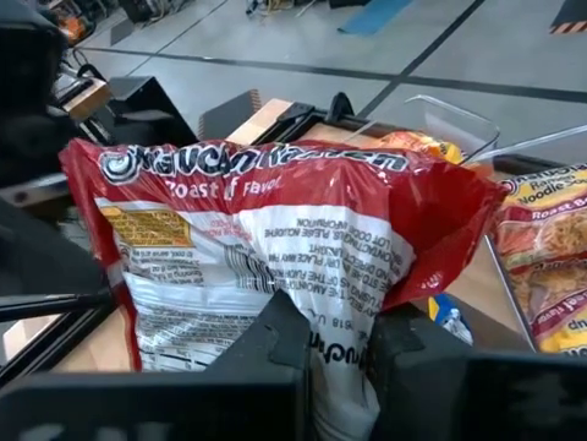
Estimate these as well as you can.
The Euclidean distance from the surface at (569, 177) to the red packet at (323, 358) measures 41 cm.
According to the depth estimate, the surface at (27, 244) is 16 cm from the camera.
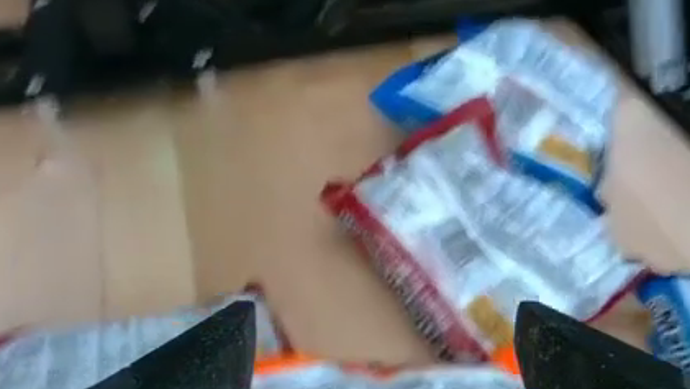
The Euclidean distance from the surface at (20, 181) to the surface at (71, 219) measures 5 cm.
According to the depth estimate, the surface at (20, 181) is 32 cm from the camera.
